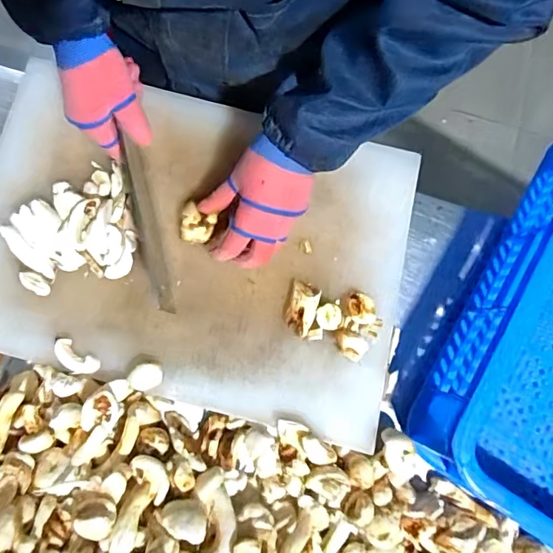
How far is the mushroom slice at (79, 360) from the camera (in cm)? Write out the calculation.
Endpoints: (55, 340), (97, 371)
Real size: about 5.2 cm
Apparent size = sqrt((97 - 55)^2 + (371 - 340)^2) = 52 px
Focal length: about 470 px
Distance from the camera = focal length * real size / apparent size = 470 * 5.2 / 52 = 47.0 cm
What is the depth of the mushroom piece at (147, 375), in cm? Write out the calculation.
Endpoints: (127, 377), (163, 377)
Real size: about 3.5 cm
Apparent size = 163 - 127 = 36 px
Distance from the camera = focal length * real size / apparent size = 470 * 3.5 / 36 = 45.7 cm
